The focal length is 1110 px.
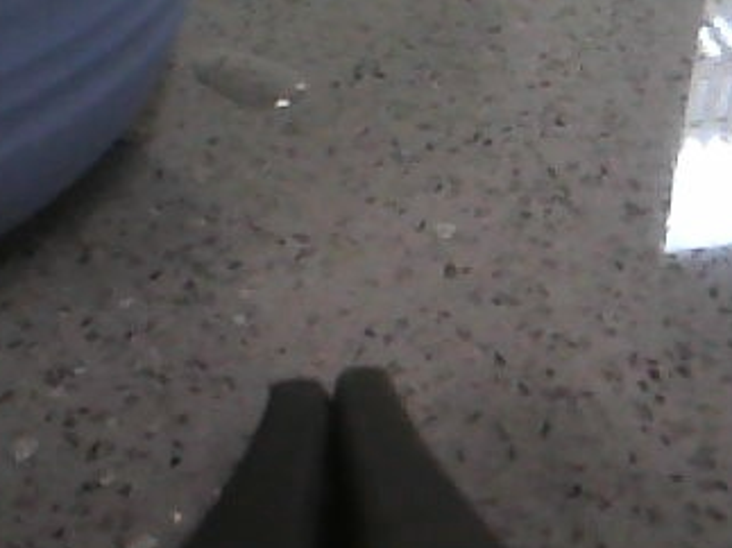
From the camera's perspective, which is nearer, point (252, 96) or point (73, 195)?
point (73, 195)

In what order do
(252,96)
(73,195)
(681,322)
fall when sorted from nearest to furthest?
1. (681,322)
2. (73,195)
3. (252,96)

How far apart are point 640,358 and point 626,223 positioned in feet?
0.104

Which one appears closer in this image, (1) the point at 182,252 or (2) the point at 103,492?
(2) the point at 103,492

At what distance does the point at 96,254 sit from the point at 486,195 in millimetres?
70

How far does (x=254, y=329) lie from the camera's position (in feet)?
0.585

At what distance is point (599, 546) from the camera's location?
14.8 centimetres

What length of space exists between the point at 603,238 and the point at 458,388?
0.139ft

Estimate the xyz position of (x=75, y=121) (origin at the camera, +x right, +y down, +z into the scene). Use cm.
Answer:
(-4.1, -2.2, 15.6)

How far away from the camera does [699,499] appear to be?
0.153 meters

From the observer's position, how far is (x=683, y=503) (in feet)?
0.500

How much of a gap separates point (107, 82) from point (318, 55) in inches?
3.47

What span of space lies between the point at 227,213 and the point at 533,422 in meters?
0.069

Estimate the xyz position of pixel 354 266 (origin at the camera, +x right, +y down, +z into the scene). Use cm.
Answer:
(-0.2, -0.1, 18.9)

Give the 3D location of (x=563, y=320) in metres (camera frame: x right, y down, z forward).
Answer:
(0.031, 0.007, 0.178)

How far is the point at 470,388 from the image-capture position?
168mm

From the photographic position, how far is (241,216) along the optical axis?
199mm

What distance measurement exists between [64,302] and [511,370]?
74mm

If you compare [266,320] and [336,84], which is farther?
[336,84]

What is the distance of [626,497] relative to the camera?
15.3cm

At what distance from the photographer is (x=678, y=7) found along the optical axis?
0.249 metres

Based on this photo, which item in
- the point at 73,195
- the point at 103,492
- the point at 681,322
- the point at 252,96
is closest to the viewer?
the point at 103,492

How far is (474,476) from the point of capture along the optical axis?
0.514 feet
